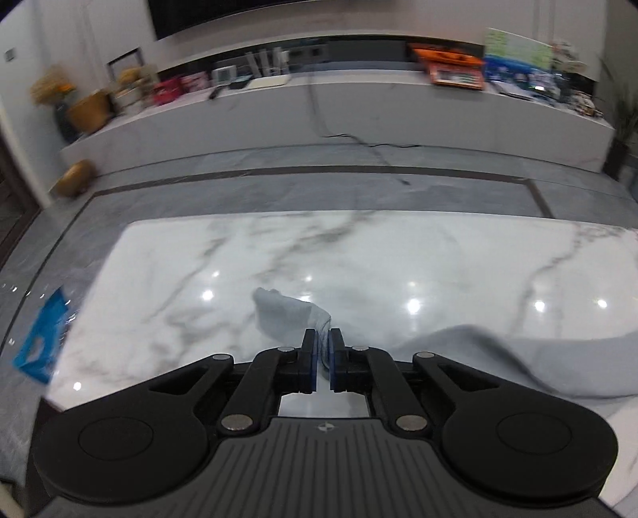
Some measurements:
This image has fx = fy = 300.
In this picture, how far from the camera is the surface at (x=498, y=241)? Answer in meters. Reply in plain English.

The camera is separated from the surface at (x=498, y=241) by 0.322 metres.

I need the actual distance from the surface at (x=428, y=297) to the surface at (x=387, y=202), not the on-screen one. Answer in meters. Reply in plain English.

The direct distance between the surface at (x=428, y=297) and the surface at (x=387, y=202) works out to 0.803 metres.

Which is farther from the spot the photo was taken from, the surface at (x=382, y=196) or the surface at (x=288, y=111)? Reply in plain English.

Between the surface at (x=382, y=196) and the surface at (x=288, y=111), the one lying at greater depth is the surface at (x=288, y=111).

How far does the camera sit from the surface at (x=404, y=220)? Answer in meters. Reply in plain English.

The distance between the lens and the surface at (x=404, y=220) is 0.359 metres.

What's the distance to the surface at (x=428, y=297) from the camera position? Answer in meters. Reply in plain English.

The surface at (x=428, y=297) has a depth from the camera of 0.285 metres.

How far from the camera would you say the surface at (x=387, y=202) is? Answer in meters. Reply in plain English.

The camera sees the surface at (x=387, y=202) at a depth of 1.036 metres.

